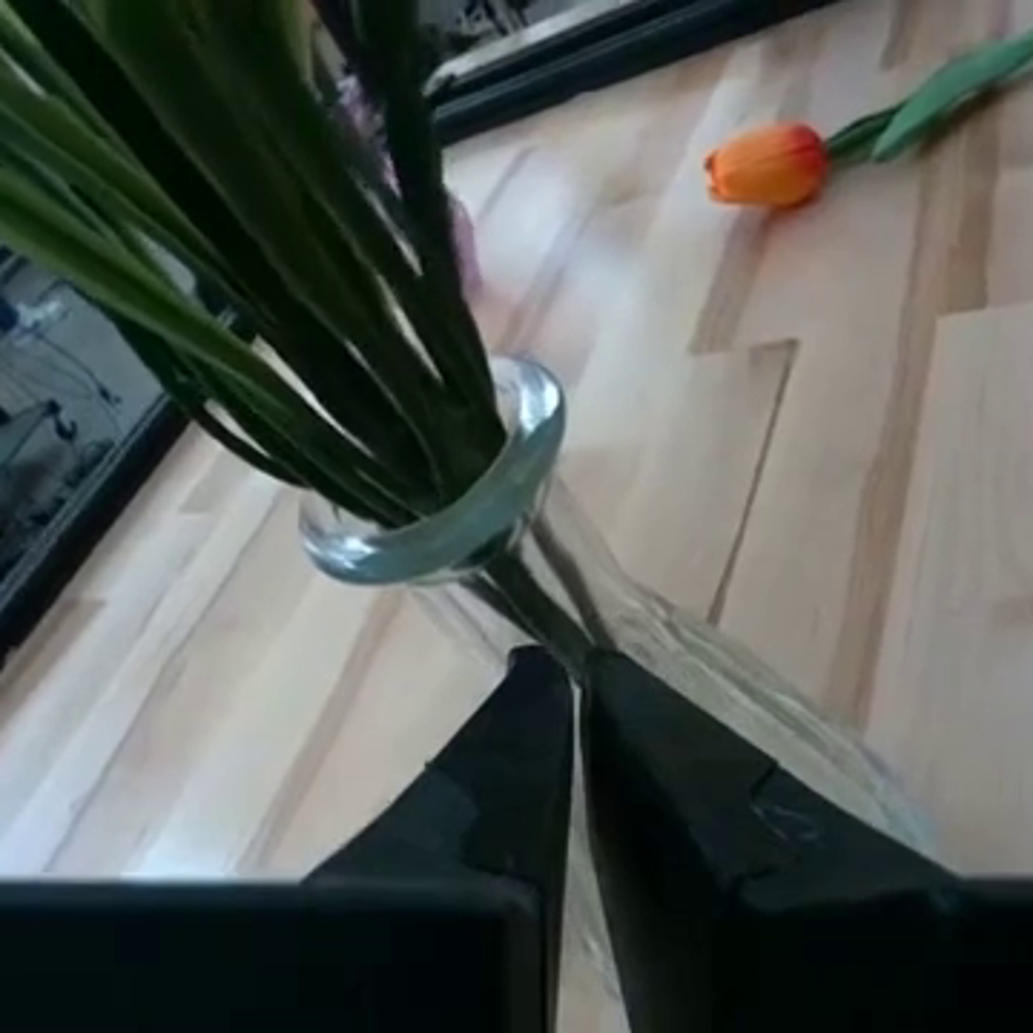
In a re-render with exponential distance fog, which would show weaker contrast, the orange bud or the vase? The orange bud.
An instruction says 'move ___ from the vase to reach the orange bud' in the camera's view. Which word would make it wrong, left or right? Left.
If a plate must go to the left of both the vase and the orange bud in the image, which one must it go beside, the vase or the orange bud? The vase.
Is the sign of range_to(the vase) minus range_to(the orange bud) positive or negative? Negative.
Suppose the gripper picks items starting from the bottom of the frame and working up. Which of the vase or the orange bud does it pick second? The orange bud.
